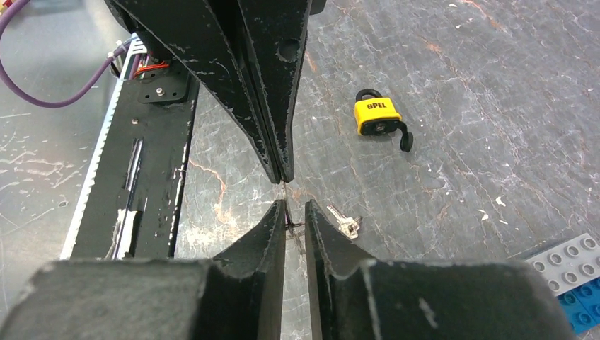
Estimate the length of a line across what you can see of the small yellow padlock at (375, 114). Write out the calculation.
Physical span ≈ 6.4 cm
Edge pixels: (355, 107), (407, 127)
Span in the image = √((407 - 355)² + (127 - 107)²) = 56 px
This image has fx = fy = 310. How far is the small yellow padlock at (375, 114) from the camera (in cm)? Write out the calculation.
Distance from the camera = focal length × physical span / span in the image = 310 × 6.4 / 56 = 35.4 cm
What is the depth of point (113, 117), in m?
0.42
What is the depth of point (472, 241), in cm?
30.4
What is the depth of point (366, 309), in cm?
3.7
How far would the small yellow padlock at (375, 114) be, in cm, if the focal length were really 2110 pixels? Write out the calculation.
Distance from the camera = focal length × physical span / span in the image = 2110 × 6.4 / 56 = 241.1 cm
